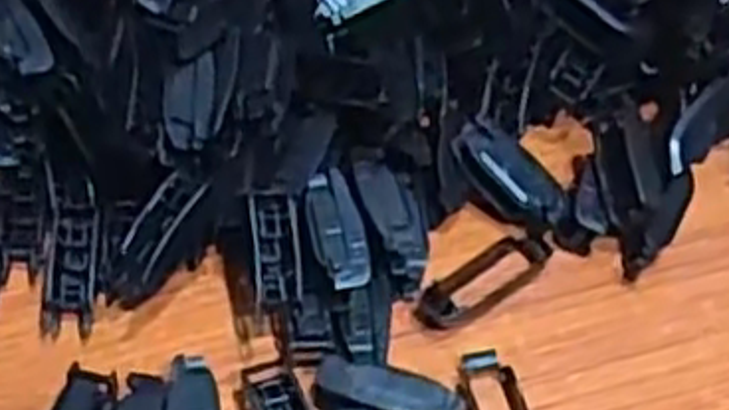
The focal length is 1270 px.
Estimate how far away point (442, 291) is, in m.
0.451
